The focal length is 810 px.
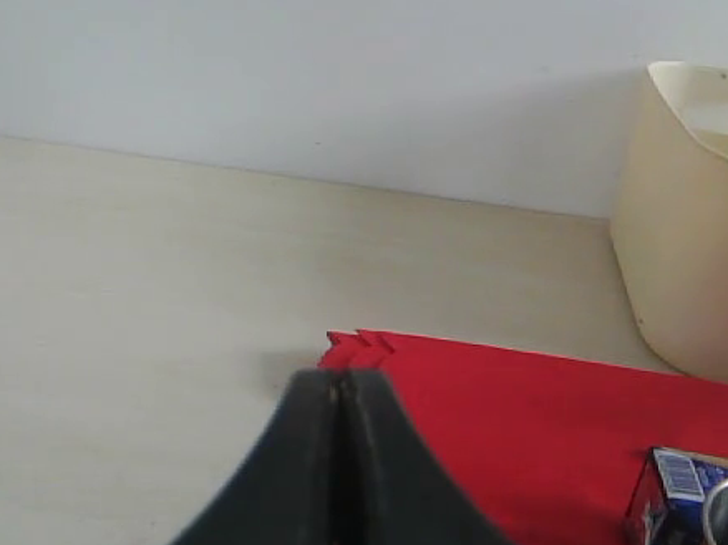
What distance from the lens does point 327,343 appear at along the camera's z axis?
0.494 meters

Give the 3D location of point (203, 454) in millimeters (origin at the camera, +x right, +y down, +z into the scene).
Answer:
(-79, 89, 408)

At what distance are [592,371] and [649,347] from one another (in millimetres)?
69

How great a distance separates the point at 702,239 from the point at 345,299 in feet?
0.724

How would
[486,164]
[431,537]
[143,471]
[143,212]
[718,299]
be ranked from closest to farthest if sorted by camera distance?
1. [431,537]
2. [143,471]
3. [718,299]
4. [143,212]
5. [486,164]

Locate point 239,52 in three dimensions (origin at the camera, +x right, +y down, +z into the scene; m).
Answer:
(-0.101, -0.178, 0.647)

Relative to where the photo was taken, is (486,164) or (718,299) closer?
(718,299)

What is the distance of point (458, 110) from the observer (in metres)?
0.664

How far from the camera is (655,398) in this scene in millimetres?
493

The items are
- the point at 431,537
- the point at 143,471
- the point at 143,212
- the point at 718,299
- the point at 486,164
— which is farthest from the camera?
the point at 486,164

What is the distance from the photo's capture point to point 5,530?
0.354m

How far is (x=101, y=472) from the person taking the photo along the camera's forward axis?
1.276ft

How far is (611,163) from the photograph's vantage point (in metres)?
0.682

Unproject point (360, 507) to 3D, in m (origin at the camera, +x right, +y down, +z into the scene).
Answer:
(0.000, 0.024, 0.086)

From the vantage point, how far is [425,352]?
49.1 cm

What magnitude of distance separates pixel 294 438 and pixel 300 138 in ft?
1.981

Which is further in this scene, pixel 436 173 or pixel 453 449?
pixel 436 173

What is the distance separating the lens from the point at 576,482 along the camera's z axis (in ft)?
1.369

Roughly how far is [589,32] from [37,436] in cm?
48.2

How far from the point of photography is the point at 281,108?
0.669 m

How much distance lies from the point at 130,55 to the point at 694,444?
49.5 centimetres

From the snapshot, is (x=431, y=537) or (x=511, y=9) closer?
(x=431, y=537)

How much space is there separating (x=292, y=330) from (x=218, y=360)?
54 mm
